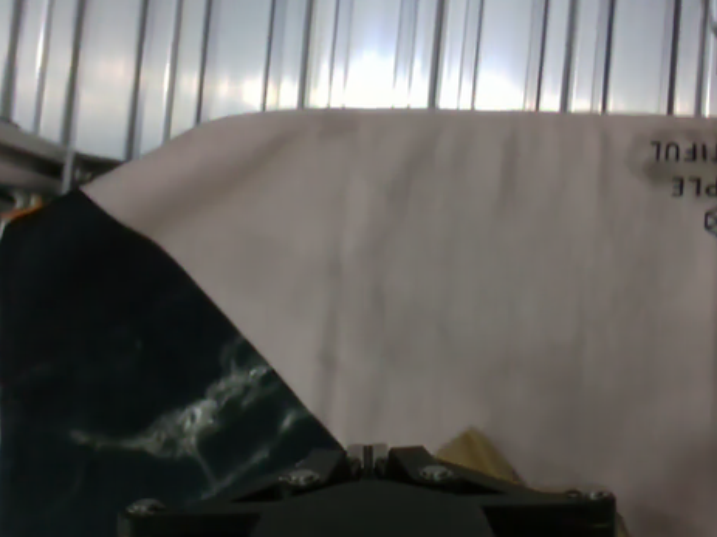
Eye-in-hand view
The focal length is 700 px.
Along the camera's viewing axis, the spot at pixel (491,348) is 16.0 inches out.
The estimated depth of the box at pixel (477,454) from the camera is 15.3 inches.
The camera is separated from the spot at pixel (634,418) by 15.8 inches.
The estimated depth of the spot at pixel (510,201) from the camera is 16.1 inches.
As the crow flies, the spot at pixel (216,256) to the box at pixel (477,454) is 7.4 inches.
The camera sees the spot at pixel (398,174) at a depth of 16.3 inches.
